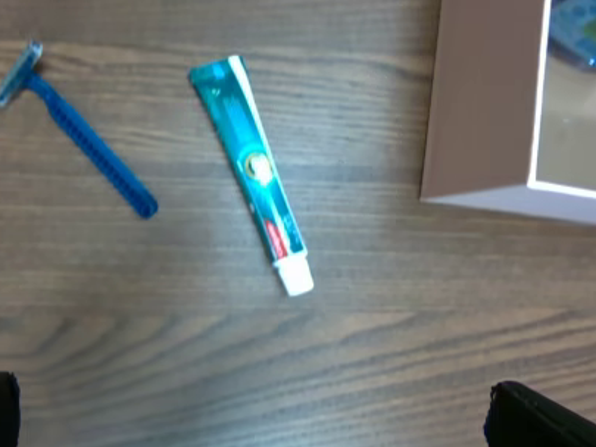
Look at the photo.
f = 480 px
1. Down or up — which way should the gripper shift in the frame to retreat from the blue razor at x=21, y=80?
down
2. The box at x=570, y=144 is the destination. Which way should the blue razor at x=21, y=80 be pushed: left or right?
right
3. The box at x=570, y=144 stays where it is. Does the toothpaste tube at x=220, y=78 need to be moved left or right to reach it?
right
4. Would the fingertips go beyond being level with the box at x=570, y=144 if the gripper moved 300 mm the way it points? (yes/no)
yes
